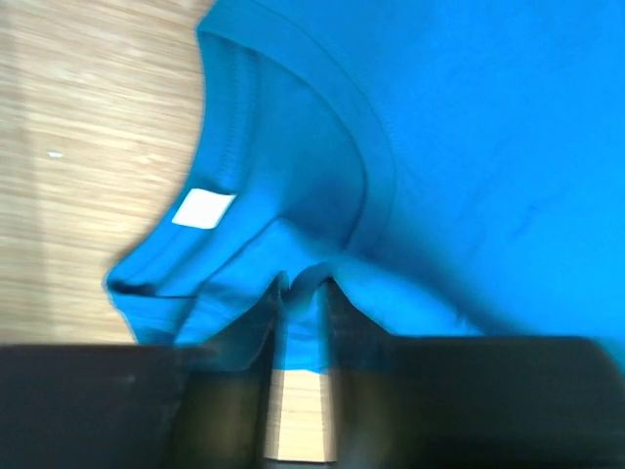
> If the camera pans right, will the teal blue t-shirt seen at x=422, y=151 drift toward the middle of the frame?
Yes
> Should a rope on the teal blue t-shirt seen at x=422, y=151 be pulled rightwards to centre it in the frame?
No
